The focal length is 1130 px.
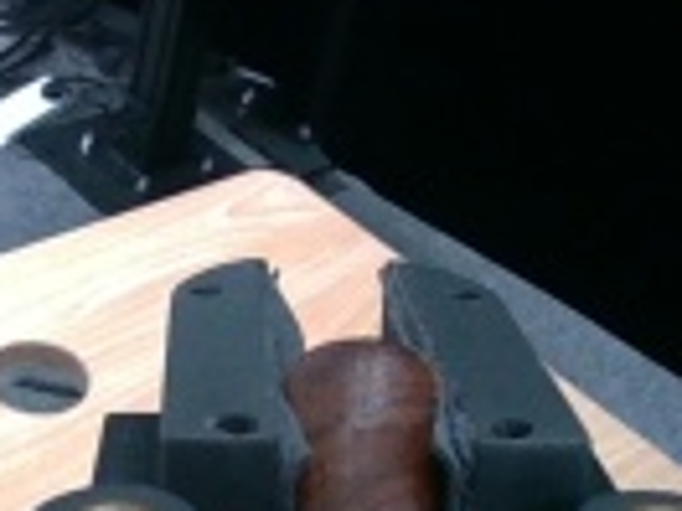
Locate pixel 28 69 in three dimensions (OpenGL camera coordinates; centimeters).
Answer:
(-55.5, 32.5, -198.5)

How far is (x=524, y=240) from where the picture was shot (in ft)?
5.077

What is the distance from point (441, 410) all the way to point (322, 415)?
1.0cm

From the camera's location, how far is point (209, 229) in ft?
2.144

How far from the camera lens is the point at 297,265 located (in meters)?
0.649

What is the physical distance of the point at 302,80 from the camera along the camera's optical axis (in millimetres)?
1711

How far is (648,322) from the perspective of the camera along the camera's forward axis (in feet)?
4.793

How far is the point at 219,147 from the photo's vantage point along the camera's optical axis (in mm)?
1910

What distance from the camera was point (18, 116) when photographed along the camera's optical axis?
73.37 inches

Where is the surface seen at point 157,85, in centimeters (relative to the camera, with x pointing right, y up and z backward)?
(-28.7, 26.0, -175.3)

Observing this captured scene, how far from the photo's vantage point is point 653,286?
56.68 inches

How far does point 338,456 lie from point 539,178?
56.47 inches

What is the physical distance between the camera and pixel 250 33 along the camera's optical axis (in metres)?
1.767

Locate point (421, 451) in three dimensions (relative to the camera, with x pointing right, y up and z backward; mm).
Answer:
(6, -16, -93)
